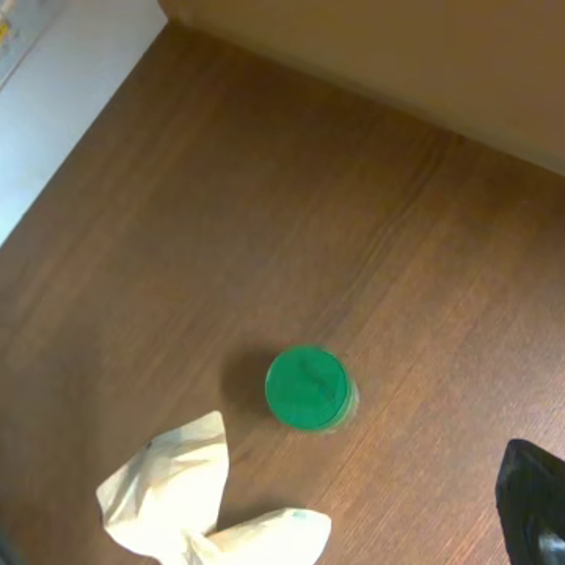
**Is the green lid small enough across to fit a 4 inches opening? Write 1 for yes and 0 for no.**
1

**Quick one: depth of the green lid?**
Its depth is about 15.7 inches.

